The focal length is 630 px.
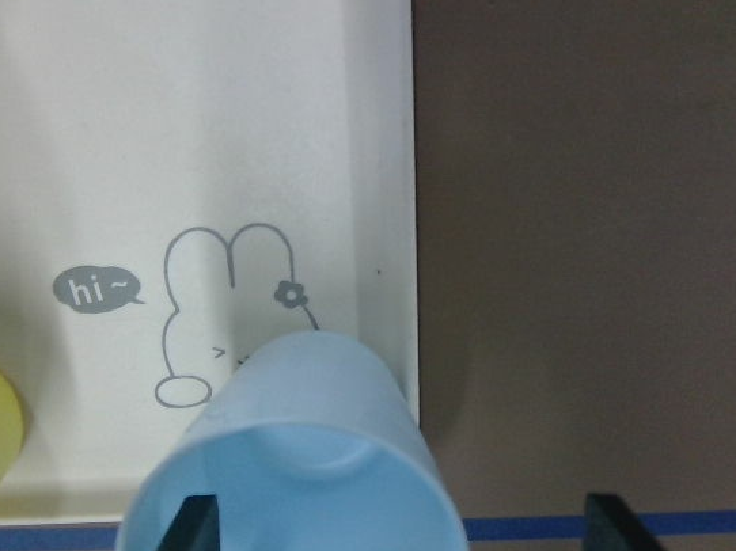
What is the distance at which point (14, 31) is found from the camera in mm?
182

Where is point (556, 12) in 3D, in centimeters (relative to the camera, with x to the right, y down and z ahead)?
(5.5, -7.7, 18.5)

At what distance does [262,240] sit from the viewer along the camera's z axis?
0.658ft

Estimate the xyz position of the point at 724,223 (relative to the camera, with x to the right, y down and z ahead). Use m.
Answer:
(0.114, -0.017, 0.203)

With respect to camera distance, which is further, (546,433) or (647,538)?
(546,433)

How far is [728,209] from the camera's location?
202mm

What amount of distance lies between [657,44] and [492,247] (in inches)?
3.03

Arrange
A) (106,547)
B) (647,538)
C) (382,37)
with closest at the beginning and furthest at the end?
1. (647,538)
2. (382,37)
3. (106,547)

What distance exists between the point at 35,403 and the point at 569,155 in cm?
19.6

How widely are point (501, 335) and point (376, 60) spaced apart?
9.7 centimetres

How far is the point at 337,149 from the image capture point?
19.3 centimetres

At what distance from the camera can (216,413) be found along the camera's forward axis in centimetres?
16.8

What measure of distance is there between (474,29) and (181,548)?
0.513 feet

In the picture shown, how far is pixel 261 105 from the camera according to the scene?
0.621ft

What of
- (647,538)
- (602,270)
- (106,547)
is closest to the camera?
(647,538)

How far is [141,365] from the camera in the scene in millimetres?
212

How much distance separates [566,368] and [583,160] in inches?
2.77

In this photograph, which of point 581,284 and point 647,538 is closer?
point 647,538

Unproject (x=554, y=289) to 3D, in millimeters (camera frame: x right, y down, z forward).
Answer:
(62, 5, 208)

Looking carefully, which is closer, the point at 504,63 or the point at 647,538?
the point at 647,538

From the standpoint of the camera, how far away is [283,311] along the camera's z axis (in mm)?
207

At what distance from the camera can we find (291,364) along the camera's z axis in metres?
0.183

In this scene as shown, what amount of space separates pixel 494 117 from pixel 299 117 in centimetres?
5.9
